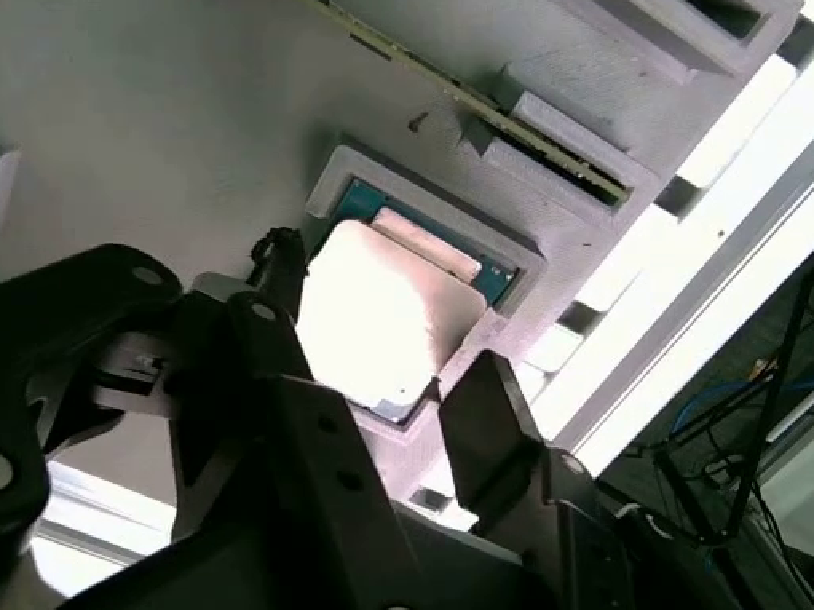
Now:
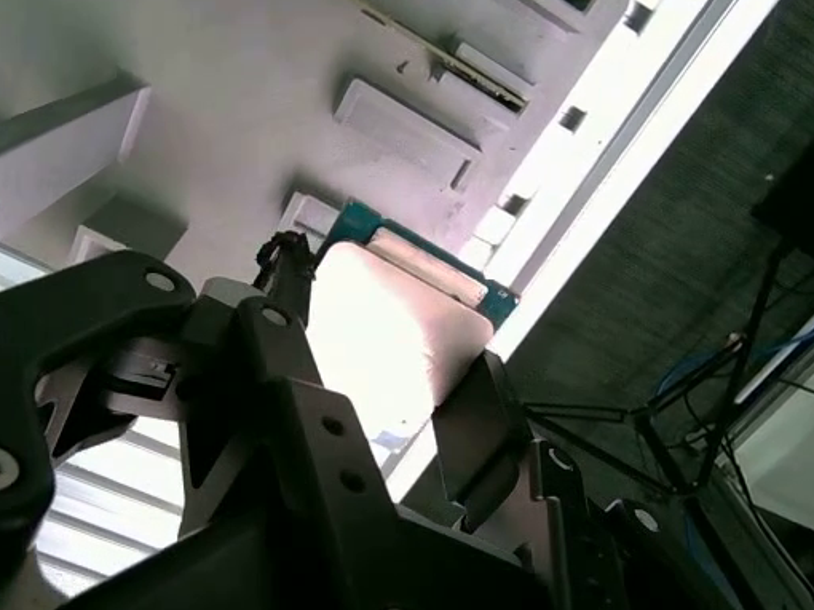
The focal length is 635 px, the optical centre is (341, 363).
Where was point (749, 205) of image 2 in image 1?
hidden
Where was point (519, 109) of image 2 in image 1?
[615, 201]
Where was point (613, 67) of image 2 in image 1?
[752, 122]
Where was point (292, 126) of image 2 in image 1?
[243, 211]
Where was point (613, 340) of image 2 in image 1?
hidden
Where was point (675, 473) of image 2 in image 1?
[699, 515]
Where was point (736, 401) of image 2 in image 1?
[768, 439]
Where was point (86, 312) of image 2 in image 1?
on the gripper
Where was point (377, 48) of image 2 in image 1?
[375, 92]
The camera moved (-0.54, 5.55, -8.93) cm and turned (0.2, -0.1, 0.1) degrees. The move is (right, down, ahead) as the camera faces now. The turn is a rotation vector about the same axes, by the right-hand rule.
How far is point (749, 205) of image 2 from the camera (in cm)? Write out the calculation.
Match in image 1: hidden, so can't triangulate
Estimated depth ≈ 109.1 cm
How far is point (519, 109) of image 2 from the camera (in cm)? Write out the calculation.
Match in image 1: (615, 201)
Lens distortion: small
Without the rotation = (615, 201) rotated by (-0.2, 0.1, -0.1) degrees = (616, 203)
Disparity in x = 616 - 519 = 97 px
Pixels from centre = 616 - 341 = 275 px
Depth = (focal length · move right - pixels from centre · move ahead) / disparity = (635 · (-0.54) - 275 · (-8.93)) / 97 = (-342.9 - (-2455.75)) / 97 = 2112.85 / 97 = 21.8 cm
